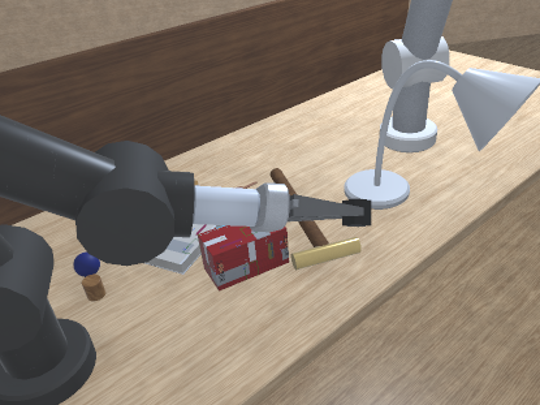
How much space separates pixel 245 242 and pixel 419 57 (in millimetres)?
522

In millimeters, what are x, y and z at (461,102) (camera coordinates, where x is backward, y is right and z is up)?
(-721, 278, 145)

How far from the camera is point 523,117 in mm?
1166

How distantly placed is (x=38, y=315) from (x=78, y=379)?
128mm

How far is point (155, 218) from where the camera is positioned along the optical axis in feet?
1.713

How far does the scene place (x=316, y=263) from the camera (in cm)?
78.3

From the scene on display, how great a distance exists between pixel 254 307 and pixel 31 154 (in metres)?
0.372

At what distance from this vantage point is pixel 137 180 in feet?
1.694

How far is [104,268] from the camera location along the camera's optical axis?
0.825m

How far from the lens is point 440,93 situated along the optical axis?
4.324 ft

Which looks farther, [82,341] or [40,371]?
[82,341]

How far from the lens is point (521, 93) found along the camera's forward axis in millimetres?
657

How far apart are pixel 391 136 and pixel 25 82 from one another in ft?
2.419

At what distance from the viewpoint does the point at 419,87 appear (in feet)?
3.312

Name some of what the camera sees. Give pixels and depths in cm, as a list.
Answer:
- cylinder (94, 287): 74.9 cm
- hammer (316, 238): 80.8 cm
- block (359, 219): 61.3 cm

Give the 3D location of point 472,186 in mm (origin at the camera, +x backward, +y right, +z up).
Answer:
(-942, 388, 30)
